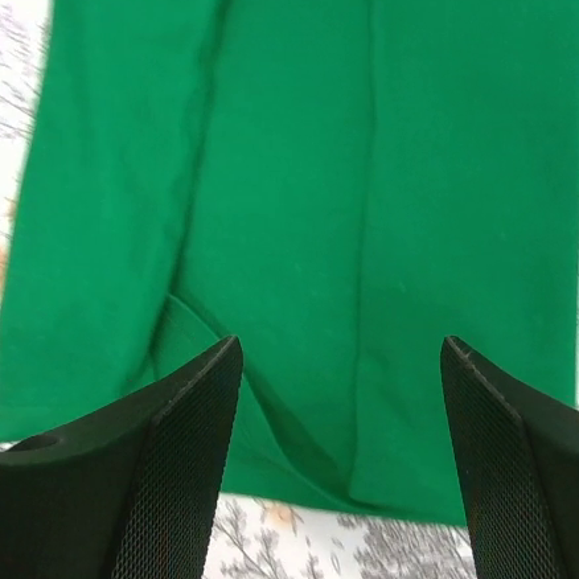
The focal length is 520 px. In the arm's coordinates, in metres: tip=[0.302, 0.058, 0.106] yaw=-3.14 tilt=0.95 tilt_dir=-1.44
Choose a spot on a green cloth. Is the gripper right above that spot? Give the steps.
Green cloth: pixel (315, 160)
Spot straight below the gripper: (376, 337)
Error right in the image ≈ -0.028 m
Error up in the image ≈ 0.082 m
Image right, in the arm's axes = (cos(yaw), sin(yaw)) = (cos(-3.14), sin(-3.14)) = (-1.000, -0.002)
Image up, in the arm's axes = (-sin(yaw), cos(yaw)) = (0.002, -1.000)
Move = error right × image right + error up × image up = -0.028 × (-1.000, -0.002) + 0.082 × (0.002, -1.000) = (0.028, -0.082) m
Target = tip + move = (0.302, 0.058) + (0.028, -0.082) = (0.330, -0.024) m
Length of the move = √(0.028² + (-0.082)²) = 0.087 m
Lined up (within 0.02 m)? 0.087 ≥ 0.02, so no
